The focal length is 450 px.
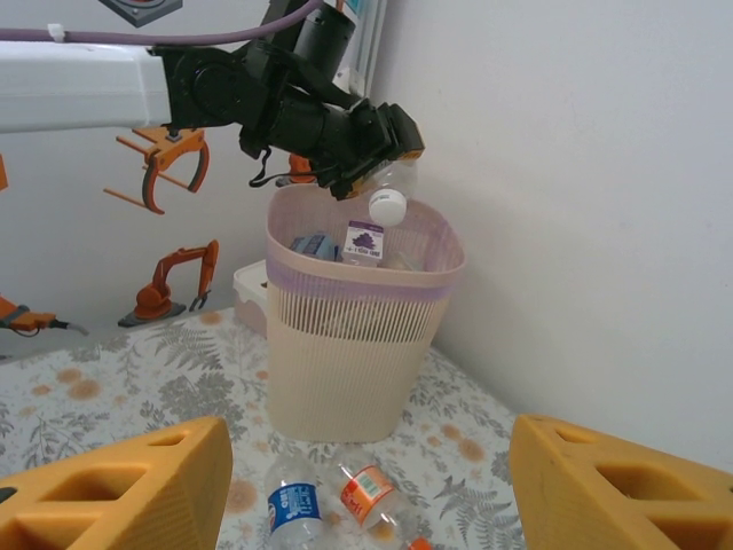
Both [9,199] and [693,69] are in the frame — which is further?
[9,199]

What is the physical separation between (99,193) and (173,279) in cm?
21.3

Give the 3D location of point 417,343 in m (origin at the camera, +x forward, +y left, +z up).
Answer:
(0.563, -0.062, -0.086)

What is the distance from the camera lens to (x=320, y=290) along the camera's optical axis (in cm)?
49.2

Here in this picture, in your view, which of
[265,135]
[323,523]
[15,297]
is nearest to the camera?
[265,135]

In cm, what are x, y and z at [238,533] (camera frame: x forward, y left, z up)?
(50.8, 14.7, -29.5)

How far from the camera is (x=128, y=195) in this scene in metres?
0.729

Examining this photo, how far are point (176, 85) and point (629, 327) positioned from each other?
64.3cm

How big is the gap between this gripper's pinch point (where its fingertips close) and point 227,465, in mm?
31

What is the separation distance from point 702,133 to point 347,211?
1.535 feet

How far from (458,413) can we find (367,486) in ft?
0.855

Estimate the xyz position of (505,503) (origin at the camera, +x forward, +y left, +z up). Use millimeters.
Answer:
(606, -187, -311)

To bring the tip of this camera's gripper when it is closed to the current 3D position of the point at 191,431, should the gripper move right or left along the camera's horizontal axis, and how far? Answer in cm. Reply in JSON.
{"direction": "left", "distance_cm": 3.3}

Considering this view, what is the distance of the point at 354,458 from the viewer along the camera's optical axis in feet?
2.053

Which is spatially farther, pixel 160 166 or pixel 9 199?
pixel 160 166

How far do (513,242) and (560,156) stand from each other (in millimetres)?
157

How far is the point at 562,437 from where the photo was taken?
0.080 meters

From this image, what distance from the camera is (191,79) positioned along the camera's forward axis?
334 mm

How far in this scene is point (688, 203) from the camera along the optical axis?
565 mm

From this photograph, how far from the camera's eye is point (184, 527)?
0.240 feet

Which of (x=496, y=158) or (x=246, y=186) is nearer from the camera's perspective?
(x=496, y=158)

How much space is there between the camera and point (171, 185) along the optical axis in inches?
30.09

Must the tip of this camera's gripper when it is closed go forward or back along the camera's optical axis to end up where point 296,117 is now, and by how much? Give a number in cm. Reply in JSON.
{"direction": "forward", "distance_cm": 30.4}

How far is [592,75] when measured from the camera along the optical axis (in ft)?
2.040

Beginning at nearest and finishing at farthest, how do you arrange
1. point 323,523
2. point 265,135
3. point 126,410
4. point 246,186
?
1. point 265,135
2. point 323,523
3. point 126,410
4. point 246,186

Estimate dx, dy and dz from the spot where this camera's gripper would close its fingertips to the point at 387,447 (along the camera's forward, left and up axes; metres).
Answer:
(0.559, -0.028, -0.217)

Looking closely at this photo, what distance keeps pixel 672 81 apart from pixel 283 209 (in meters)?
0.529
